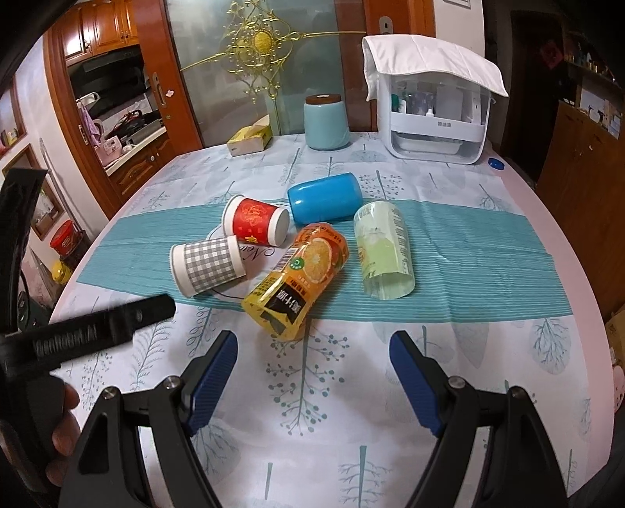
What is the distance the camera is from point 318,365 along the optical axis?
22.7 centimetres

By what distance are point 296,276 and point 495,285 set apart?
262 millimetres

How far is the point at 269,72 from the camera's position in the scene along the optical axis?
53.2 centimetres

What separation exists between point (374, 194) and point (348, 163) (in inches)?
5.36

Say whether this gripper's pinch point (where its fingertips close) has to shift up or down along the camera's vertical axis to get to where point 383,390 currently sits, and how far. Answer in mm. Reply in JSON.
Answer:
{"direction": "down", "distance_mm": 80}

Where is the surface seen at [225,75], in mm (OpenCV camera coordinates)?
(-286, -628, 543)

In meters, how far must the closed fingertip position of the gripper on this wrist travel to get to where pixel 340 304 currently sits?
0.145

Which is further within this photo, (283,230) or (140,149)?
(140,149)

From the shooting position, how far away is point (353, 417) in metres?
0.189

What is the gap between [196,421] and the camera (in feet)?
0.213

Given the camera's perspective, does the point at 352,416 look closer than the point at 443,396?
No

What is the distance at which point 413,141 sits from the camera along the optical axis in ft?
1.474

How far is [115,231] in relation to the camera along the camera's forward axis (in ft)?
1.514

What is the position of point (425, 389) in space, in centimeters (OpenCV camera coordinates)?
(4.2, 4.5, 7.5)

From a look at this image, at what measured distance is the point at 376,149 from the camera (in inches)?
20.86

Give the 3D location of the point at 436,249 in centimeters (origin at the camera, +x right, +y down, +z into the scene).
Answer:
(17.3, -2.8, 30.5)

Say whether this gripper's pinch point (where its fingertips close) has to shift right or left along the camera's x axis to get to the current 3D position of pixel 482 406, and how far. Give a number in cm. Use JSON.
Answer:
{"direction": "right", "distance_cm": 6.1}

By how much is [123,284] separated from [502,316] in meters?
0.592

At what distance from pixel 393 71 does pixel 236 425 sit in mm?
570

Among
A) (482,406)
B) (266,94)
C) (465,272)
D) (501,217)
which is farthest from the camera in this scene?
(266,94)

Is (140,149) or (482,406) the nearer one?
(482,406)

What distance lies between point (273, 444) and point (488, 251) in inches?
14.72

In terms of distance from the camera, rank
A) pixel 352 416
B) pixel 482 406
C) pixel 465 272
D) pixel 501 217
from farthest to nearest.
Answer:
pixel 501 217 → pixel 465 272 → pixel 352 416 → pixel 482 406

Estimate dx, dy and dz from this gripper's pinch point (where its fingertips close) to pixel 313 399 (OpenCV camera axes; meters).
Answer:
(-0.002, 0.088, 0.076)

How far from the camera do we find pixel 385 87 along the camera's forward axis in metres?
0.370

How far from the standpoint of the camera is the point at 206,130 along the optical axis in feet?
2.280

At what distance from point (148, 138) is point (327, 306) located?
5.988 ft
